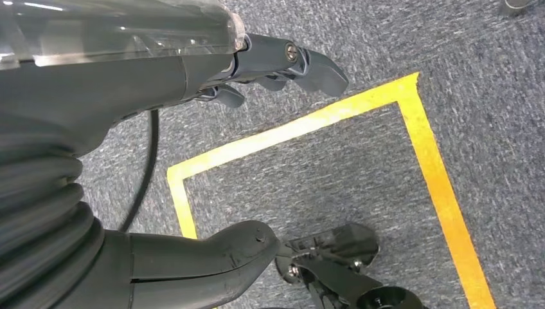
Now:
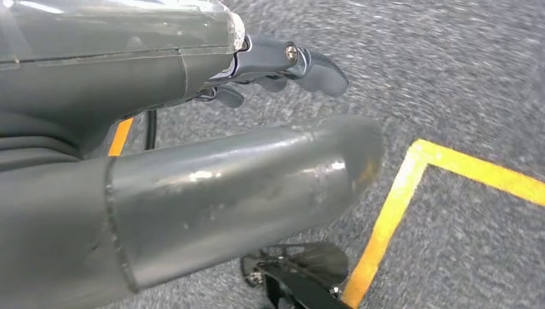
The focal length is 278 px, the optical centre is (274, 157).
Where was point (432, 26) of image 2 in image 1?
out of view
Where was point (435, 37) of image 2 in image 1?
out of view
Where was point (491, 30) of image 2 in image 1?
out of view
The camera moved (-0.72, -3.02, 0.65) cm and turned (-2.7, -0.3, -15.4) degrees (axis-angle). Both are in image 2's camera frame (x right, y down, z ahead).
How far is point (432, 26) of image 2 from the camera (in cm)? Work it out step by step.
In image 1: out of view, so can't triangulate
Depth: about 31.4 cm
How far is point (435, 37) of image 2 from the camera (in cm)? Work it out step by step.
In image 1: out of view, so can't triangulate
Depth: about 31.3 cm
